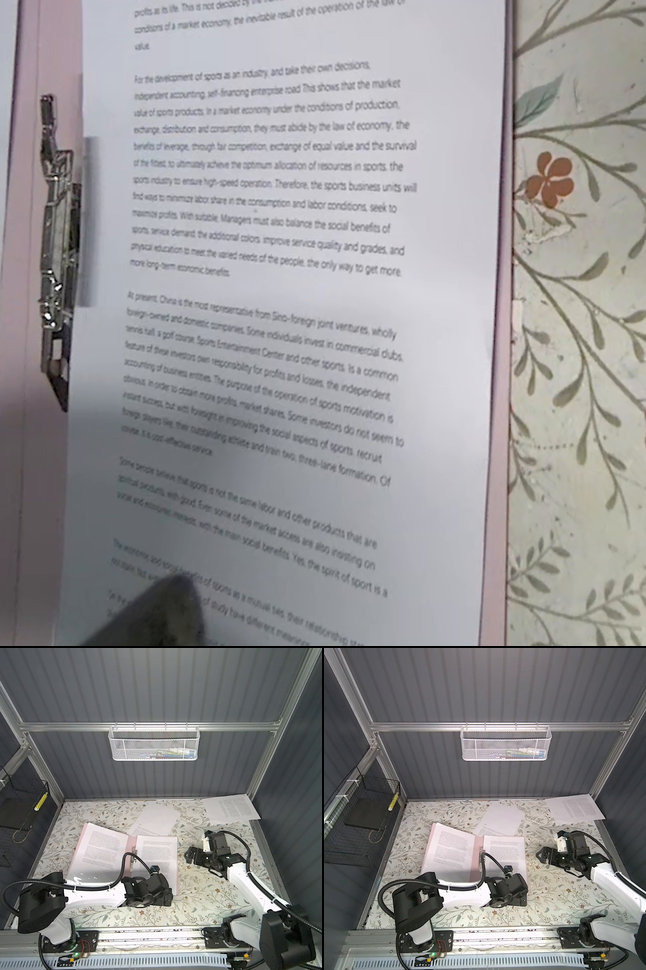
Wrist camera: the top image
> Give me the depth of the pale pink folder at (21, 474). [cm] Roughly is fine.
39
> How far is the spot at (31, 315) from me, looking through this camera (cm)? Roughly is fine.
38
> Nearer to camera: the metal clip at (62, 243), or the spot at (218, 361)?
spot at (218, 361)
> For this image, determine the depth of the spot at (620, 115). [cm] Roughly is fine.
18
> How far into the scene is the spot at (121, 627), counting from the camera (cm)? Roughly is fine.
10
